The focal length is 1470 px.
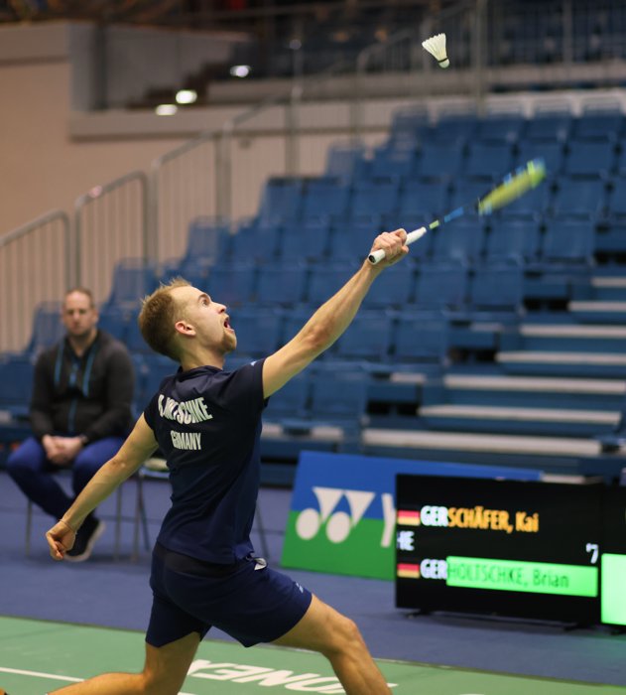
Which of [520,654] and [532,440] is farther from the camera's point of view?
[532,440]

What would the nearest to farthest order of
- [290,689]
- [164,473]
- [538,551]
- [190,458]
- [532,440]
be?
1. [190,458]
2. [290,689]
3. [538,551]
4. [164,473]
5. [532,440]

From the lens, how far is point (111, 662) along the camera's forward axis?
6.74 meters

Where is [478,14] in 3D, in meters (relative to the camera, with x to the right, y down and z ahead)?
(1.82, -3.66, 16.14)

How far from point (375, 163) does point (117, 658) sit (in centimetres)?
969

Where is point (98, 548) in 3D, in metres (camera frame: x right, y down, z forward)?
(-1.44, 1.35, 9.84)

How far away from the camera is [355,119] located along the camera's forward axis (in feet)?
55.5

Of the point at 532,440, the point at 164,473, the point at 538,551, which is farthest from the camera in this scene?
the point at 532,440

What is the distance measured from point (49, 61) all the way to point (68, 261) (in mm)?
4021

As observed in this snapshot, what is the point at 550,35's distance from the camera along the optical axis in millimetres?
17625

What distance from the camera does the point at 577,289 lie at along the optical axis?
1359 centimetres

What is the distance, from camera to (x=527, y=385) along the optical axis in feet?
41.4

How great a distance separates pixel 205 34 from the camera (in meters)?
20.3

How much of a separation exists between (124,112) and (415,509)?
1163 centimetres

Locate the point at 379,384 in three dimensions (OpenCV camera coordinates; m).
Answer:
(0.58, 0.32, 12.71)

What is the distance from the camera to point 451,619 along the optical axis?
764 cm

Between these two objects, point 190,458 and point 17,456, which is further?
point 17,456

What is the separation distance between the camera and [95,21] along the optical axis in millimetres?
18859

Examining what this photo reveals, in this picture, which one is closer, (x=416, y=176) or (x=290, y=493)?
(x=290, y=493)

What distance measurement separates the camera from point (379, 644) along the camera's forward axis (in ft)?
23.2

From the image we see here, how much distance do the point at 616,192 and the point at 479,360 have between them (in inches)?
89.2

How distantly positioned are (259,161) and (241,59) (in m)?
3.33

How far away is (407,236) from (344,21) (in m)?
16.5
